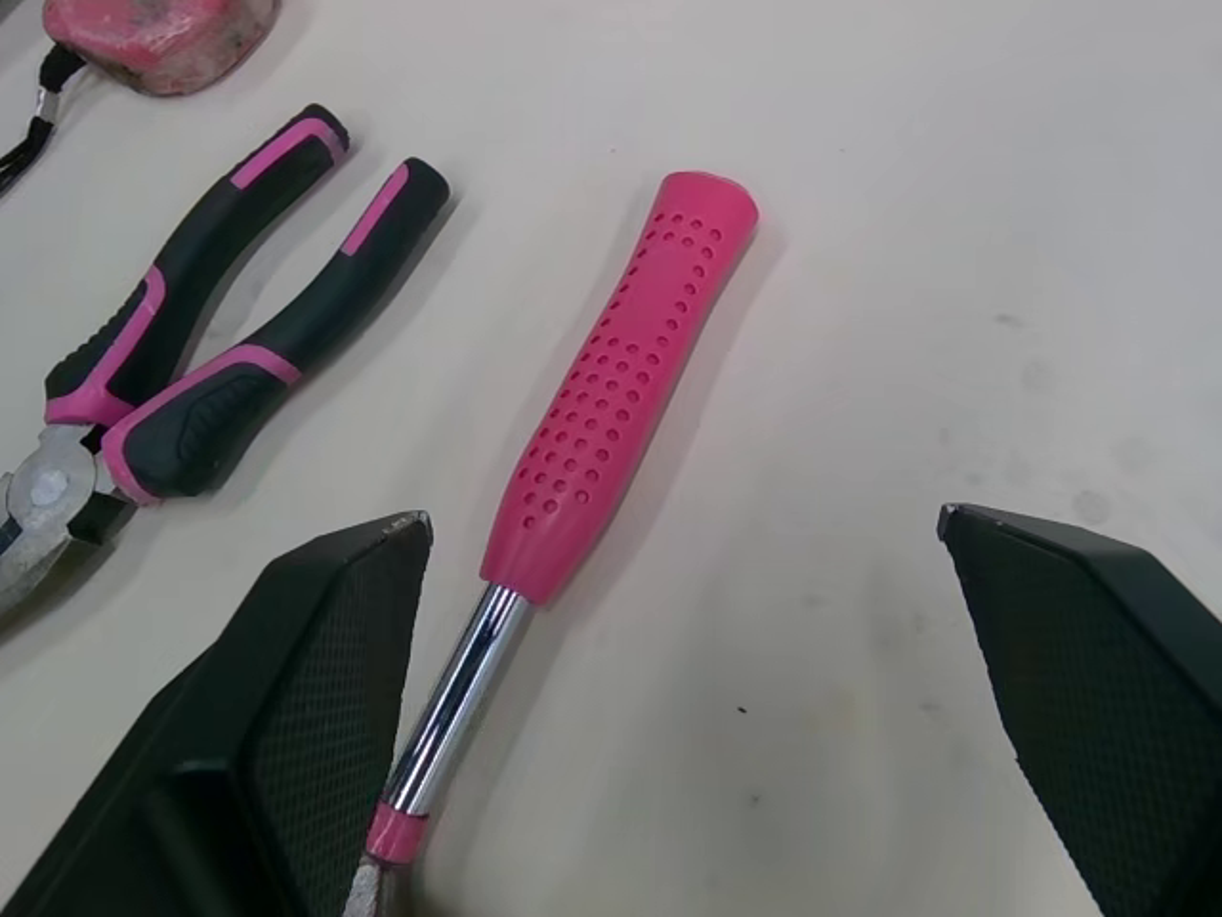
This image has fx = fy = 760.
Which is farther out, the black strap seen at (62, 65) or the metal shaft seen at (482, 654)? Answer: The black strap
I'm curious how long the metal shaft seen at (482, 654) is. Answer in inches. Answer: 1.7in
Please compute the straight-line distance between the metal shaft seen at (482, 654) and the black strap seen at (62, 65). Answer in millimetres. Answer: 223mm
